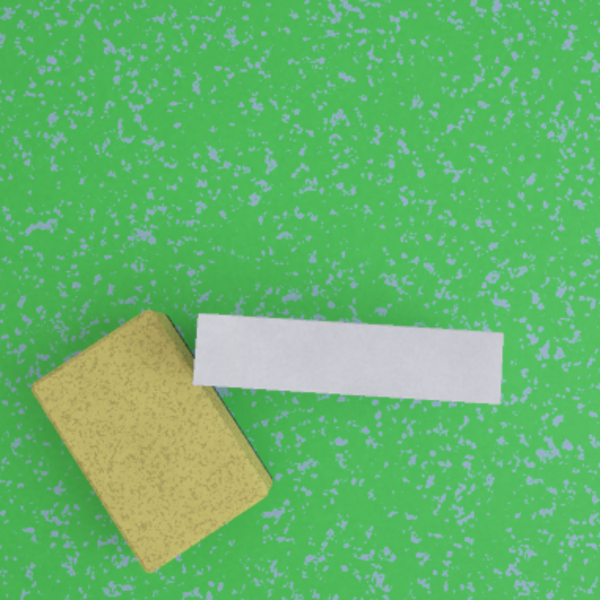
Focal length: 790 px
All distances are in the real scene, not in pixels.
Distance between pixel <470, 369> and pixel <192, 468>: 13.9 centimetres
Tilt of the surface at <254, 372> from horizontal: 0 deg
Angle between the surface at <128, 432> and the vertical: 90 deg
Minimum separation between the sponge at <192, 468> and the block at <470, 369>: 0.5 centimetres
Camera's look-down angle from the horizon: 85 deg
